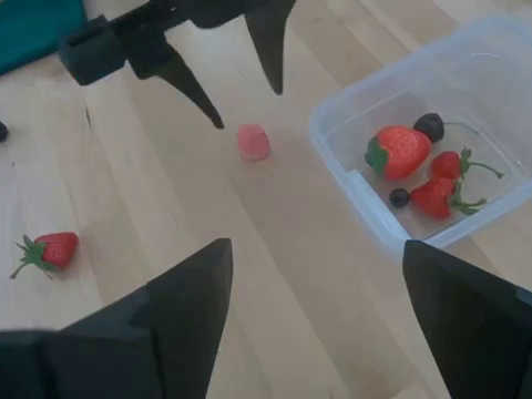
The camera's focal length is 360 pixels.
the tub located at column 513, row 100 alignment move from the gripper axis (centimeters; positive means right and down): (16.8, -3.0)
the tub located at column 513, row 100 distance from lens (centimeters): 28.4
